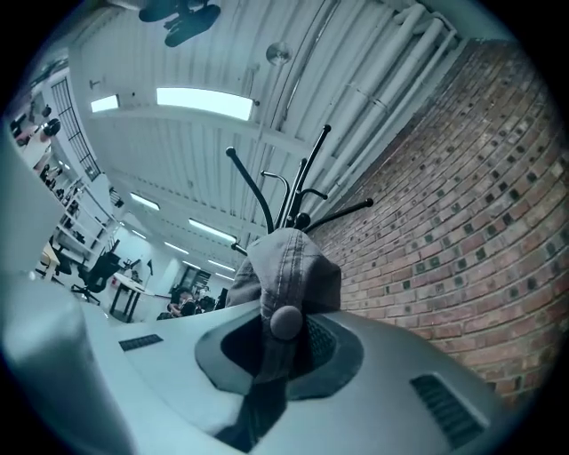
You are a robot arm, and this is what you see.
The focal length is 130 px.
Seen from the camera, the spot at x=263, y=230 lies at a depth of 2.9 metres.
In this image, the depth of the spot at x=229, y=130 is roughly 1.3 metres.
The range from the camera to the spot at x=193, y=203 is 2.6 metres.
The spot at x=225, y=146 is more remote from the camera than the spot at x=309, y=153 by 0.2 metres.
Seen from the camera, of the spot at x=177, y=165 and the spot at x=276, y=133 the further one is the spot at x=177, y=165.
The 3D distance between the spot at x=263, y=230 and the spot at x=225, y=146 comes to 1.8 metres.
